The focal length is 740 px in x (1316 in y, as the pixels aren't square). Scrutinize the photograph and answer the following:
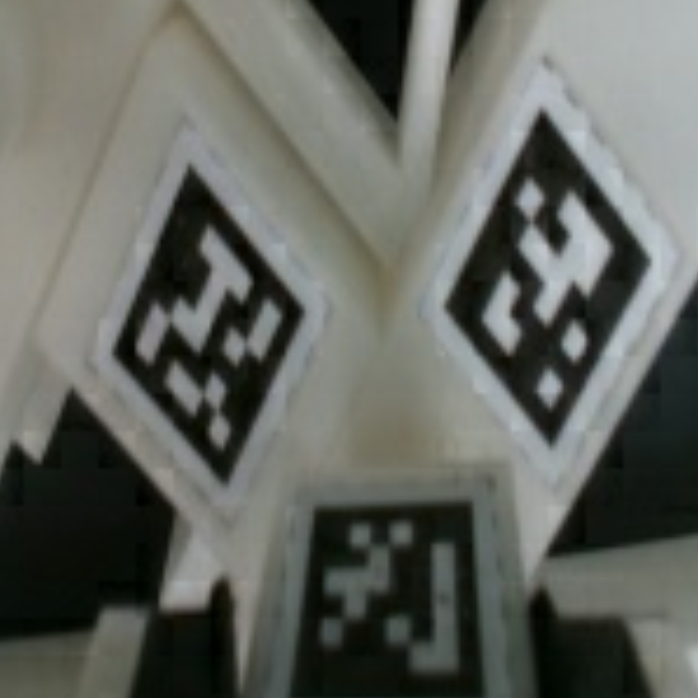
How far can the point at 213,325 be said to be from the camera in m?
0.10

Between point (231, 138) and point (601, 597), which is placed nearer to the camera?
point (231, 138)

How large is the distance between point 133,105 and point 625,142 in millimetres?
62

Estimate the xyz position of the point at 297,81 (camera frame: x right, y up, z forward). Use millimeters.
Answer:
(-7, 20, 98)

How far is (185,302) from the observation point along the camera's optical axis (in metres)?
0.10

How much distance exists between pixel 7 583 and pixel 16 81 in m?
0.16

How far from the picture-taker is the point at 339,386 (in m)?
0.10

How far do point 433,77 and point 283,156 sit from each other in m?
0.02

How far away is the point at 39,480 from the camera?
0.21 meters

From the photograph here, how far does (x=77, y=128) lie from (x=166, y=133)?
0.01m

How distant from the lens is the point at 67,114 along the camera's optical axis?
9.4cm

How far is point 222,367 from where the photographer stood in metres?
0.10

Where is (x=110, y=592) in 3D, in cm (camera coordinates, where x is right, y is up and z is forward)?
(-7.2, -4.1, 22.4)

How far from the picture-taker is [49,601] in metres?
0.23

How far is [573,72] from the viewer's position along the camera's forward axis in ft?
0.30

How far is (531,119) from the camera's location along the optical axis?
9.2 cm

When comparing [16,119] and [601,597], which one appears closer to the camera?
[16,119]

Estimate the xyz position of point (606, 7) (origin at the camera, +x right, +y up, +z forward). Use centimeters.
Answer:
(3.1, 2.3, 8.9)

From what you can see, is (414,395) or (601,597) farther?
(601,597)
